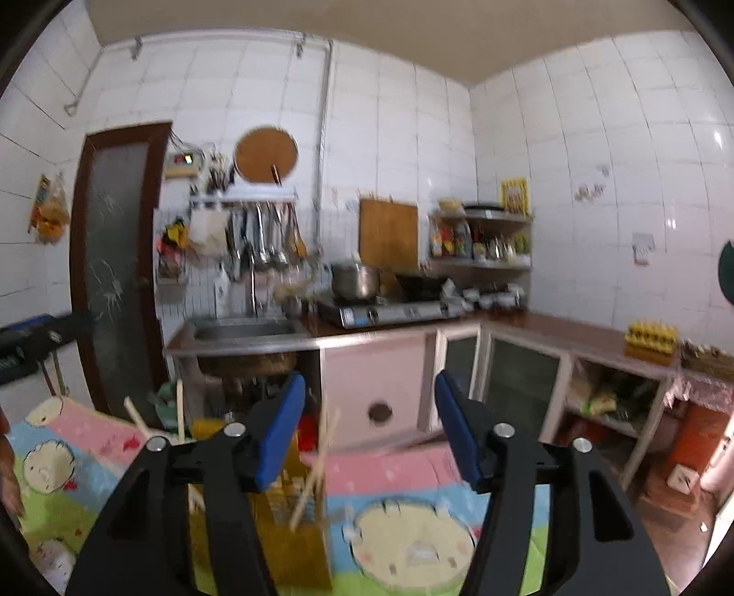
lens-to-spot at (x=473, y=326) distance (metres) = 1.43
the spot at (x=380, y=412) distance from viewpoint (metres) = 1.31
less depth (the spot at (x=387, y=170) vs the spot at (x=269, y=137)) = spot at (x=269, y=137)
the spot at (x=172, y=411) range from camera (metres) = 0.99
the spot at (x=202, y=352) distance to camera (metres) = 0.85
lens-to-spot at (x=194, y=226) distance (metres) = 1.11
